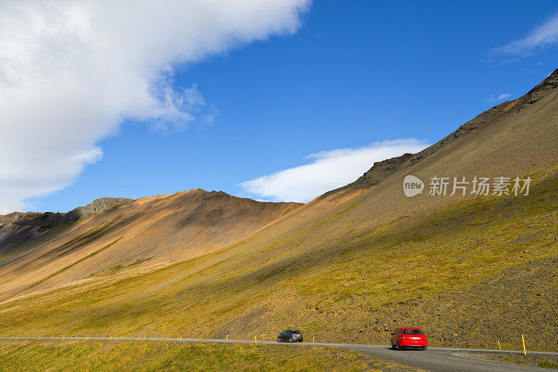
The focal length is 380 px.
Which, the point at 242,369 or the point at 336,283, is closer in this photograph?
the point at 242,369

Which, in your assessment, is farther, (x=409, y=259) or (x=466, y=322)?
(x=409, y=259)

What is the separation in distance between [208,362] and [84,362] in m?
24.6

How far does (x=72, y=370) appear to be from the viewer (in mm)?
52844

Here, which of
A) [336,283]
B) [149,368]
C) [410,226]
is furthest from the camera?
[410,226]

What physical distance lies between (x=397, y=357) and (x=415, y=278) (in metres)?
28.6

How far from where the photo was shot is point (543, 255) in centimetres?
4350

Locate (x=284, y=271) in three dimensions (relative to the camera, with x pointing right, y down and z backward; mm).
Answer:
(1089, 17857, -78812)

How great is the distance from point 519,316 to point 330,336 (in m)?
19.3

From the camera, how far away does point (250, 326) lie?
54.8 meters

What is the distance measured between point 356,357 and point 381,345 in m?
10.2

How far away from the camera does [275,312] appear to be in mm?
57750

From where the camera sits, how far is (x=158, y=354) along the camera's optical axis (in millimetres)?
47812

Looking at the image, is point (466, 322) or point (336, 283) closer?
point (466, 322)

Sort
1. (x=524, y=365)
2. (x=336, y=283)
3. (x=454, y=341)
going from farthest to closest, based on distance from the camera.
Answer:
(x=336, y=283) → (x=454, y=341) → (x=524, y=365)

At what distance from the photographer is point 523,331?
1243 inches

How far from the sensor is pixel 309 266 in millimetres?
76375

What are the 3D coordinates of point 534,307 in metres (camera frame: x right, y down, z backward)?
(23.35, 11.09, -34.59)

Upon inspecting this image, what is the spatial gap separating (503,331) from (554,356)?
10035mm

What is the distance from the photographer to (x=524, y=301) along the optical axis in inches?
1420

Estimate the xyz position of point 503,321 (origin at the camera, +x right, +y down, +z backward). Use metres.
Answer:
(20.25, 12.22, -34.19)

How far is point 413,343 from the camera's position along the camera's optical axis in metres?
29.5

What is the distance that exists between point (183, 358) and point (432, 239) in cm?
4575
